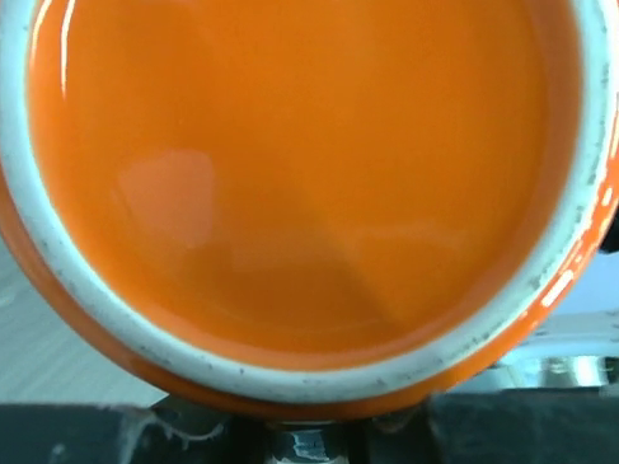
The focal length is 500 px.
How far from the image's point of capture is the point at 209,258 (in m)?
0.077

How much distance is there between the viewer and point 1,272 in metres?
0.360

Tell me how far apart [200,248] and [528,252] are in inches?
1.88

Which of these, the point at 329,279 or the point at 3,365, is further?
the point at 3,365

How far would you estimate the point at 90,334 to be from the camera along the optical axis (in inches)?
2.71

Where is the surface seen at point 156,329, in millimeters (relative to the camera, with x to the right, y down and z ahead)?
(-21, 14, 69)

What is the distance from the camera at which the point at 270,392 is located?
0.222 ft

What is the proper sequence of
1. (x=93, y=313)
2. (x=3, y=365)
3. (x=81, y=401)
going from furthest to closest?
(x=81, y=401)
(x=3, y=365)
(x=93, y=313)

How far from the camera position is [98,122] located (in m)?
0.075

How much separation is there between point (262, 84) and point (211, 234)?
0.080 feet

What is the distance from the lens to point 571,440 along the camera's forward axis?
3.2cm

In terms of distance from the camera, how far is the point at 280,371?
68 millimetres

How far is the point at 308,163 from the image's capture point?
7.8 centimetres

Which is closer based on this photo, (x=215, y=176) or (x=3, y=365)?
(x=215, y=176)

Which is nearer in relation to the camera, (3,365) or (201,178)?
(201,178)

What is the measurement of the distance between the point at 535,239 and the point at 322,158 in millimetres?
33

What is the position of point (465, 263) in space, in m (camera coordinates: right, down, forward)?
(0.024, 0.005, 0.075)

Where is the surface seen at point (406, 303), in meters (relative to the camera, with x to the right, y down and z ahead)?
(0.015, 0.011, 0.075)

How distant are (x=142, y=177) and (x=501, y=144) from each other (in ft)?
0.179

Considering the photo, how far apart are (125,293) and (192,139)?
25 mm

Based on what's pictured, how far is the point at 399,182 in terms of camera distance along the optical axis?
0.078m

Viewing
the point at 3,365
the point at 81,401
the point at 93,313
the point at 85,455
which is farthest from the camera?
the point at 81,401

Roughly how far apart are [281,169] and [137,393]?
0.398m
